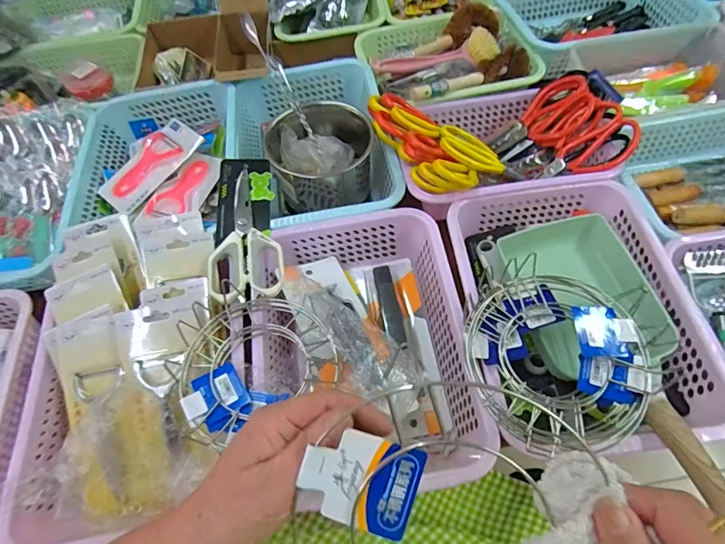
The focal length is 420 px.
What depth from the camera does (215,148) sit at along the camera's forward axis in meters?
0.734

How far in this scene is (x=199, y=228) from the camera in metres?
0.568

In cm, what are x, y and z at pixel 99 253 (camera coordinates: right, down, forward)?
(-33.8, -2.4, 54.6)

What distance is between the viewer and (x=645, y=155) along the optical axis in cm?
68.2

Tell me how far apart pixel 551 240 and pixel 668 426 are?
0.802 feet

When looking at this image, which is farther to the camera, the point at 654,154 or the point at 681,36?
the point at 681,36

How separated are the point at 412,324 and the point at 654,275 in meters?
0.305

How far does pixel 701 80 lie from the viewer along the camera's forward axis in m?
0.746

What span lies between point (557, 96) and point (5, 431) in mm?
863

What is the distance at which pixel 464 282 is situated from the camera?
20.68 inches

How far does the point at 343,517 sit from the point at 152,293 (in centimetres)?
40.8

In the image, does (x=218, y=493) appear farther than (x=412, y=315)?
No

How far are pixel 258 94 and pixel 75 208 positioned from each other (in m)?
0.361

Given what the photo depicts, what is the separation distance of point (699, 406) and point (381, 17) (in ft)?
2.727

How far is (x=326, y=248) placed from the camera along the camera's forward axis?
60.2 cm

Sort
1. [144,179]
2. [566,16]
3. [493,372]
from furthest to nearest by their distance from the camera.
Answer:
[566,16], [144,179], [493,372]

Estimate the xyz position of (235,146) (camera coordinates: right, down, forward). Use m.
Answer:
(-0.203, -0.199, 0.674)

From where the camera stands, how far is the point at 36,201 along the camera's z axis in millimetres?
666

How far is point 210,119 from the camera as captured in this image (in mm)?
791

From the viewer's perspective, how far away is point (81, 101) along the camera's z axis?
2.447 ft

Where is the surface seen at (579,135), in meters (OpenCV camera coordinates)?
(0.319, -0.200, 0.623)

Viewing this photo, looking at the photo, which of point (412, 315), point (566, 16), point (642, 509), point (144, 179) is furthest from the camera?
point (566, 16)
